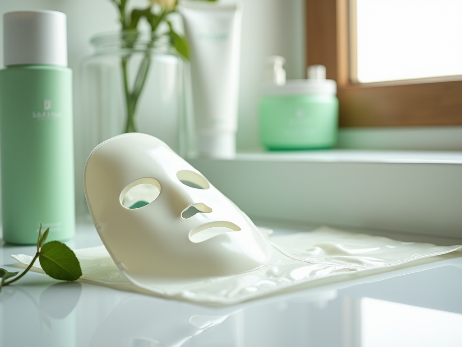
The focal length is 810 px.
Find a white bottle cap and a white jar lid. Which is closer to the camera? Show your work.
White bottle cap: at (35, 38), depth ~ 68.8 cm
White jar lid: at (303, 87), depth ~ 93.7 cm
Compare the depths: 68.8 < 93.7
Closer to the camera: white bottle cap
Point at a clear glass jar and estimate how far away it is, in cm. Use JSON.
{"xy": [131, 91], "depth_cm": 82.6}
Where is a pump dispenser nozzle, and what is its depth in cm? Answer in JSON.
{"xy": [275, 71], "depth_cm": 95.8}
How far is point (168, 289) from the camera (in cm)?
58.4
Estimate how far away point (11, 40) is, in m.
0.691
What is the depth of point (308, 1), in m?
1.069
